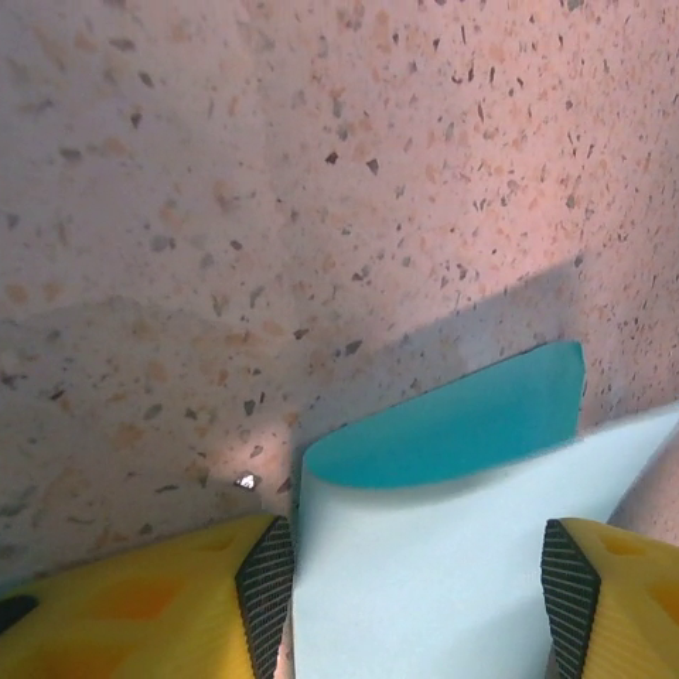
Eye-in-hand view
Input: Report the pale sheet at pixel (437, 567)'s offset above or below the gripper's aim line in the tool frame. [cm] Roughly is fine. Write numbers in words.
Output: down by four centimetres
